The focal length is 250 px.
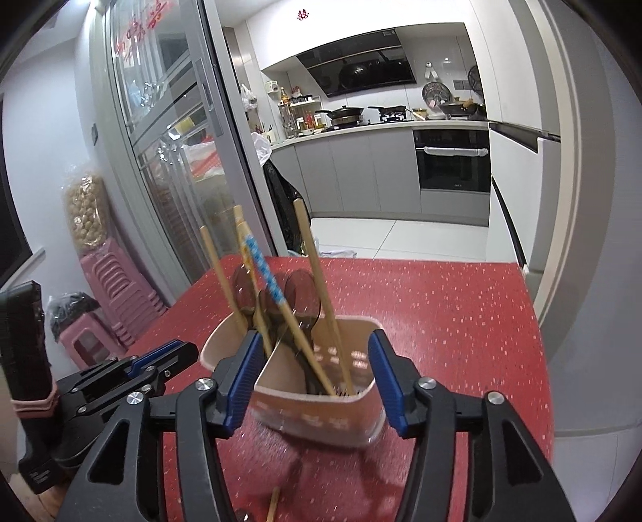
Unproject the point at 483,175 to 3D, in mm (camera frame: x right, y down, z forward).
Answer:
(1170, -681, 1311)

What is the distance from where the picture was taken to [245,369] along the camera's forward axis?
0.09 metres

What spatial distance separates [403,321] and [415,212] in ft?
5.47

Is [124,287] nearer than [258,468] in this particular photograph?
No

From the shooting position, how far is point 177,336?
1.460ft

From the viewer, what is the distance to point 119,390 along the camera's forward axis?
0.324 ft

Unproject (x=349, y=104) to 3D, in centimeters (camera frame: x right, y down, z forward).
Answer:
(33.5, -160.5, 192.1)

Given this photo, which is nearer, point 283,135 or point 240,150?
point 240,150

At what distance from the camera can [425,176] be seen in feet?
5.14

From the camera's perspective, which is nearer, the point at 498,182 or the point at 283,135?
the point at 498,182

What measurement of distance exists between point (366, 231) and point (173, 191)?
143.8 cm

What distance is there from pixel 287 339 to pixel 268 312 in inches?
1.37

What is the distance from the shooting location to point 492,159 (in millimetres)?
850

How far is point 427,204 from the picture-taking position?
5.531ft

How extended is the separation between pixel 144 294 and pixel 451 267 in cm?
154.2

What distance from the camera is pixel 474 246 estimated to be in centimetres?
137.8

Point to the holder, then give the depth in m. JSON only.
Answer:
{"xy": [321, 414], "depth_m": 0.168}

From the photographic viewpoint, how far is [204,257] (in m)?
0.89
